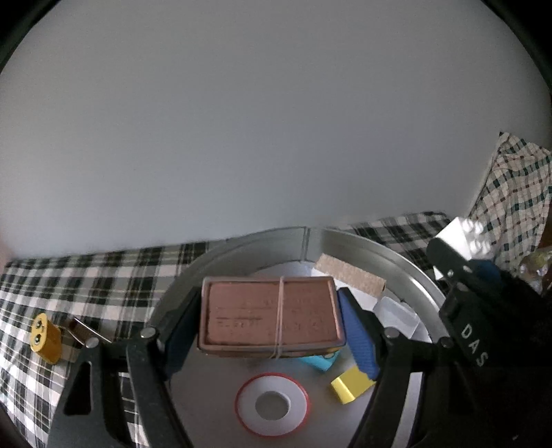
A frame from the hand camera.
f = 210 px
the flat copper-coloured tin seen at (270, 315) vs the point at (362, 366), which is further away
The flat copper-coloured tin seen at (270, 315).

How far into the scene is the cork block seen at (350, 273), counting from the camera?
19.9 centimetres.

What's the spatial distance between the round metal tray seen at (372, 247) and the light blue block seen at (318, 361)?
13.2 centimetres.

Determine whether the yellow block seen at (351, 382) is located at a distance greater than 30 centimetres from the camera. Answer yes or no.
No.

how much further back is the point at (285, 156) compared to the round metal tray seen at (372, 247)
4.7 centimetres.

In the actual world, the flat copper-coloured tin seen at (270, 315) is how far from the cork block seen at (350, 273)?
12.8 centimetres.

